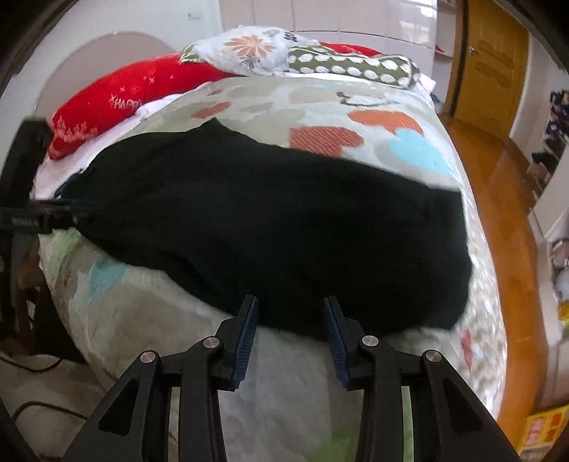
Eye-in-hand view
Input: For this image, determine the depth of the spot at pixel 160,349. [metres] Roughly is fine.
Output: around 0.11 metres
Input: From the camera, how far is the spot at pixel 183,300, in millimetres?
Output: around 133 millimetres
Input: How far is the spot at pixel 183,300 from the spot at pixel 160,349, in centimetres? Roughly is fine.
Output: around 4 centimetres
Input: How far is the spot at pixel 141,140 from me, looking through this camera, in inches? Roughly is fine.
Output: around 10 inches
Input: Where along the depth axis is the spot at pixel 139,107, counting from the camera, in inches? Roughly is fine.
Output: around 23 inches
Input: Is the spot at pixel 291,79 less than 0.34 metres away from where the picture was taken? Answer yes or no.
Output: no
